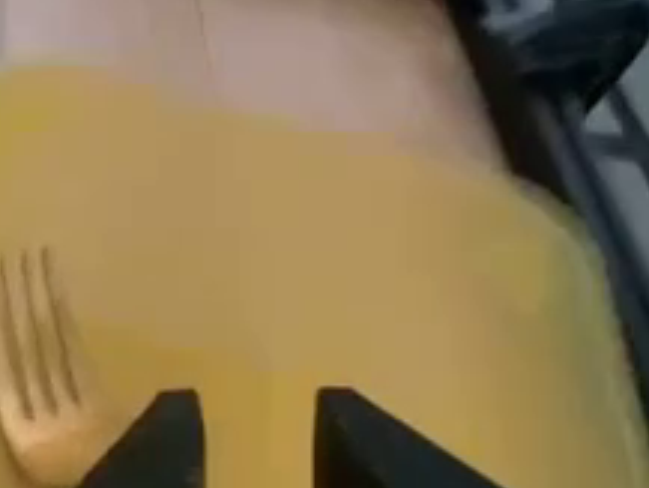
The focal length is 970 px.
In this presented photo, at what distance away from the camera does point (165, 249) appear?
0.208 meters

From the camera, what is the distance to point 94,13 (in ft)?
0.967

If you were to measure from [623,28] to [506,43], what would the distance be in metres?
0.048

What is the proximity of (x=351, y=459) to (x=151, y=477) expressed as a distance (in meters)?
0.019

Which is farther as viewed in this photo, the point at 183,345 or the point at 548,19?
the point at 548,19

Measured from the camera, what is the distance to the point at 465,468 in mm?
86

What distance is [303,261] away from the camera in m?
0.218

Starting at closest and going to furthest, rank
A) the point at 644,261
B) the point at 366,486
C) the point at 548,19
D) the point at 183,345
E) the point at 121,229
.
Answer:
the point at 366,486
the point at 121,229
the point at 183,345
the point at 644,261
the point at 548,19

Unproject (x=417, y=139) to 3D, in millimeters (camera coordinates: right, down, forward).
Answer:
(28, -33, 322)

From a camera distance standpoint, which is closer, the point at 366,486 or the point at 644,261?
the point at 366,486

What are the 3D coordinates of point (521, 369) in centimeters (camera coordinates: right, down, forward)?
(3.9, 2.6, 20.9)

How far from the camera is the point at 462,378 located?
0.224 m

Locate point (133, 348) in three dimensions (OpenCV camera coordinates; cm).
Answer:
(-4.4, 2.4, 21.9)

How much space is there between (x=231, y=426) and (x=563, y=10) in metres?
0.196

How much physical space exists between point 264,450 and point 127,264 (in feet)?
0.176

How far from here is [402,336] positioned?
9.19 inches

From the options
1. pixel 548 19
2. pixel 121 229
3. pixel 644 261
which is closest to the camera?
pixel 121 229

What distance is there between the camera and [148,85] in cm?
28.4

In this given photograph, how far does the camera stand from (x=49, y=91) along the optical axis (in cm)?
17.5

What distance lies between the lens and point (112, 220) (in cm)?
19.9

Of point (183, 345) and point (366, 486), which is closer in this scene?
point (366, 486)

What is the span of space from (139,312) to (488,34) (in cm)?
17.6

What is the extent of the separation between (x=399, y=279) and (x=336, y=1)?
6.34 inches
